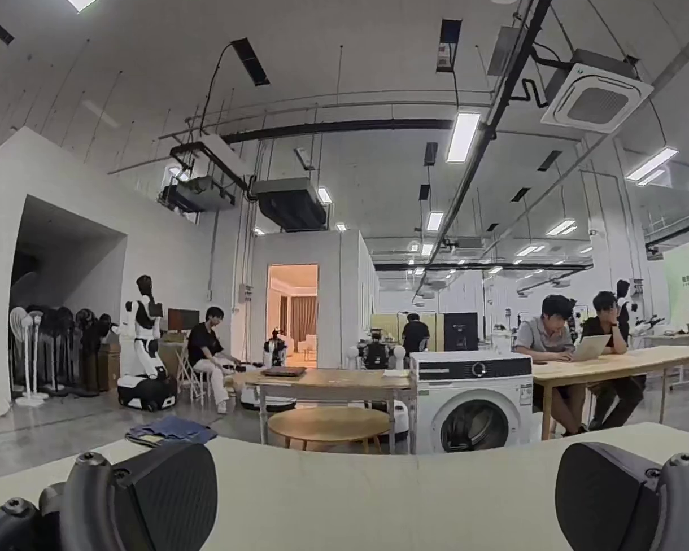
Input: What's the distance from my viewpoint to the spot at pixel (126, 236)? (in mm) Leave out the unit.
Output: 4446
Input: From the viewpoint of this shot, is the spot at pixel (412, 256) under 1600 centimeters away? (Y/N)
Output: Y
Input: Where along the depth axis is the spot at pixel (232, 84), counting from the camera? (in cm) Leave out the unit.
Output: 520.8
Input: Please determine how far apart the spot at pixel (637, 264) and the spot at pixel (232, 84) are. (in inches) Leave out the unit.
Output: 348.9
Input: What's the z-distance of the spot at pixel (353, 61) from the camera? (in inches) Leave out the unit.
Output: 184.5
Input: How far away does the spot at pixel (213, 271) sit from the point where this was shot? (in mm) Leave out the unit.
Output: 6286
